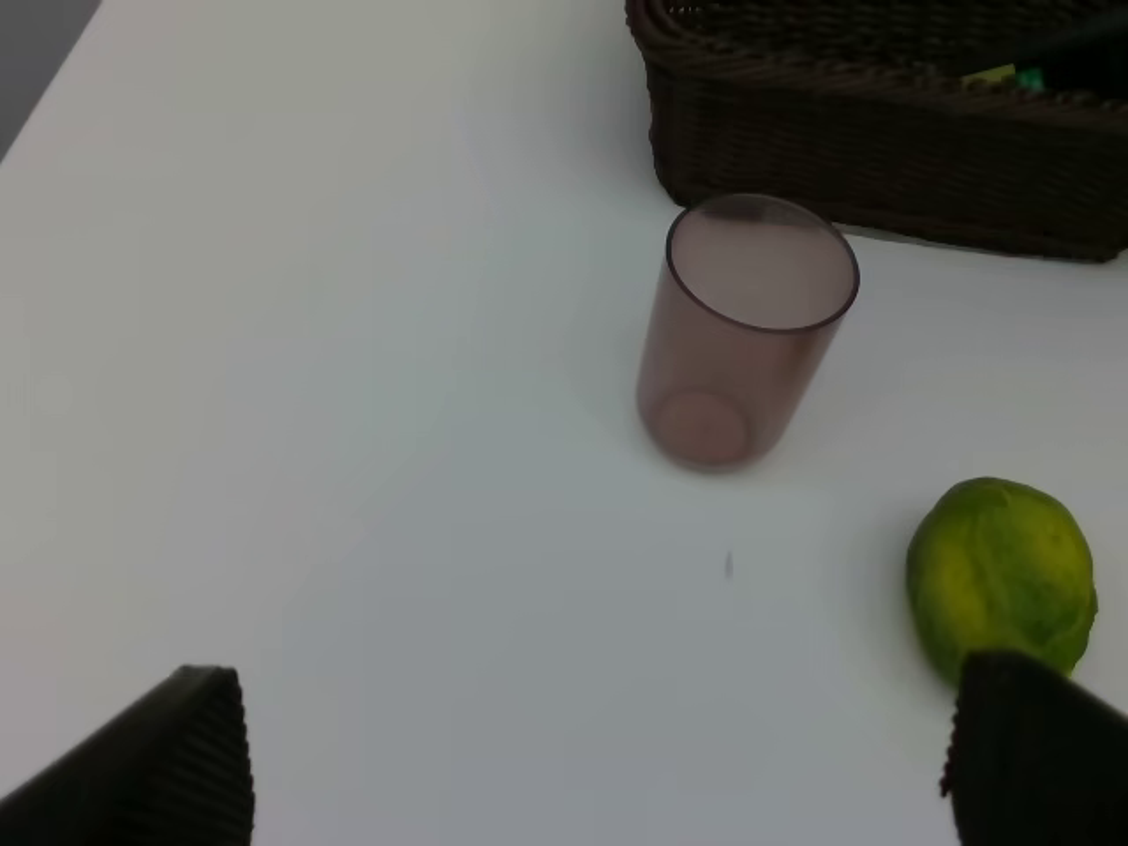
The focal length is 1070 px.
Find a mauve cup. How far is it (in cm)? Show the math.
Pixel: (758, 282)
Edges: (720, 469), (775, 199)
Span in pixels = sqrt((775 - 720)**2 + (469 - 199)**2) = 276 px
True span ~ 10.7 cm
Distance = focal length * true span / span in pixels = 1070 * 10.7 / 276 = 41.5 cm
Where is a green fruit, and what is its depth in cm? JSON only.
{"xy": [1000, 559], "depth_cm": 36.2}
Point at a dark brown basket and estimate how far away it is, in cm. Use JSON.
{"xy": [816, 104], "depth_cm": 45.8}
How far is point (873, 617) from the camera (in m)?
0.404
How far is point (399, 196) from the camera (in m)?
0.509
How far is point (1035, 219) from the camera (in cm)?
50.6
